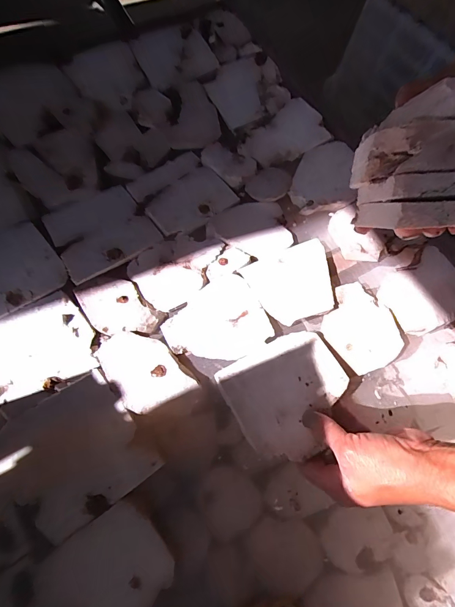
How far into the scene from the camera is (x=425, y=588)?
34.8 centimetres

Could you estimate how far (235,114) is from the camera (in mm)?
505

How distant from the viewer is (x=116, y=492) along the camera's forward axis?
315mm

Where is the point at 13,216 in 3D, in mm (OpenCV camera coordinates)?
(-262, -106, 427)

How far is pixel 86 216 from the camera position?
43.3cm

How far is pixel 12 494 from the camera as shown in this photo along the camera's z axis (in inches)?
12.03

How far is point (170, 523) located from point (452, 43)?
1036mm

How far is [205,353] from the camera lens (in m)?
0.36

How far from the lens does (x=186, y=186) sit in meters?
0.46

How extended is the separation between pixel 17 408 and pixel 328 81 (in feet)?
4.04

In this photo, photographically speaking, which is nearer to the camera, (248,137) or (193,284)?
(193,284)

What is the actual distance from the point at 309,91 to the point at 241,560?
4.173ft

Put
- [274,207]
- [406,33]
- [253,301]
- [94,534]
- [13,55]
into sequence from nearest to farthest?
[94,534]
[253,301]
[274,207]
[406,33]
[13,55]

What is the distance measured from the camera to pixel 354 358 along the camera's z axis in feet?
1.22

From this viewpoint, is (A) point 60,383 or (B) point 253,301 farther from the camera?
(B) point 253,301

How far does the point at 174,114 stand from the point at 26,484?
1.580 ft

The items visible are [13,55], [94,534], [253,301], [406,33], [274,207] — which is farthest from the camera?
[13,55]

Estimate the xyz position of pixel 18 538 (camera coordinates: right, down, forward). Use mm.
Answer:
(-179, 201, 299)

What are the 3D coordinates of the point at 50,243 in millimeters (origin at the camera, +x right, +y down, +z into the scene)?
(-209, -71, 413)

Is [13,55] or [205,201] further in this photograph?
[13,55]

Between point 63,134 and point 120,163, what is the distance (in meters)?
0.09

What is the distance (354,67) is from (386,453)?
1.18 m

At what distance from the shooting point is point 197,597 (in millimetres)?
330
